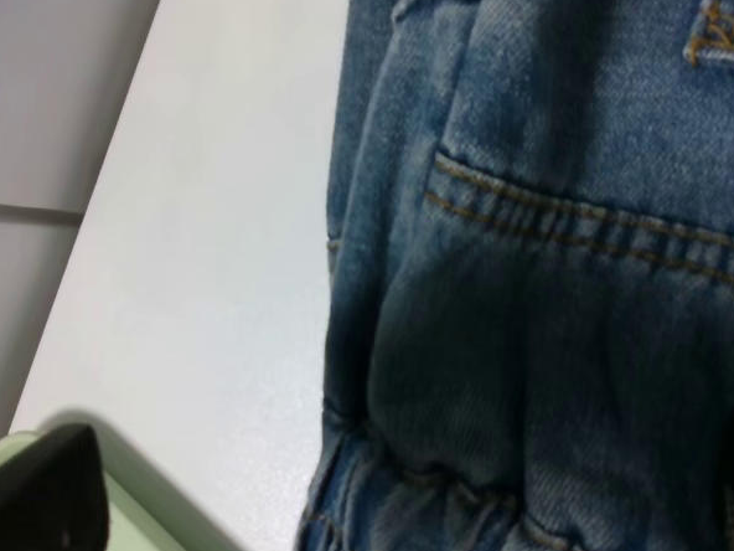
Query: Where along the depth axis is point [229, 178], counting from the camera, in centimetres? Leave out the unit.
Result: 24.2
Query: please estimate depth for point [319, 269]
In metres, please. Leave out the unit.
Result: 0.214
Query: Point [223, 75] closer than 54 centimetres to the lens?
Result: Yes
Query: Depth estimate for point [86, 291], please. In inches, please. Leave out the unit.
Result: 11.2
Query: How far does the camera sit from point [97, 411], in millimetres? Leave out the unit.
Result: 270
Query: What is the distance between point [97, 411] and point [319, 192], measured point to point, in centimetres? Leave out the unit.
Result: 12.1
